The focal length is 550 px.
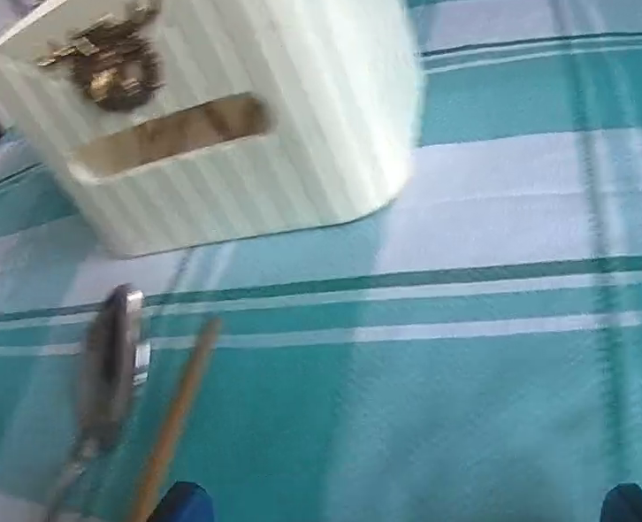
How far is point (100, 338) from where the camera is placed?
0.643ft

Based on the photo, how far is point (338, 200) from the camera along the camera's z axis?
0.677 ft

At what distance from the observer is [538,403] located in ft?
0.449

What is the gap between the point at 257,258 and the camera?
22.1 centimetres

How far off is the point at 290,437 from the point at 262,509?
0.078 ft

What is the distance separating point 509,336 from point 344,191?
0.275 ft

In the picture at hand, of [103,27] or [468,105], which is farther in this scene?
[468,105]

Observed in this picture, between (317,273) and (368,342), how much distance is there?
4.1 cm

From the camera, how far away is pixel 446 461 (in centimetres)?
13.6

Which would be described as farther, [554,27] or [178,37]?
[554,27]

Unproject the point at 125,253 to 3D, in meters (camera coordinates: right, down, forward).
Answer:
(-0.097, -0.006, 0.257)

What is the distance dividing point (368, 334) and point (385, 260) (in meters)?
0.032

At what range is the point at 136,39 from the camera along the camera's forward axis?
163 millimetres

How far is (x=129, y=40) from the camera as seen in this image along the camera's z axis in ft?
0.536

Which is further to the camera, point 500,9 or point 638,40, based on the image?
point 500,9

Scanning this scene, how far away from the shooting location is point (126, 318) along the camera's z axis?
19.2 cm

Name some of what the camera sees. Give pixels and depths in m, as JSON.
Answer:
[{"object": "spoon", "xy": [110, 377], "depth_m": 0.186}]

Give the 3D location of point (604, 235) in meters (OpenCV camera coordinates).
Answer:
(0.095, -0.011, 0.167)
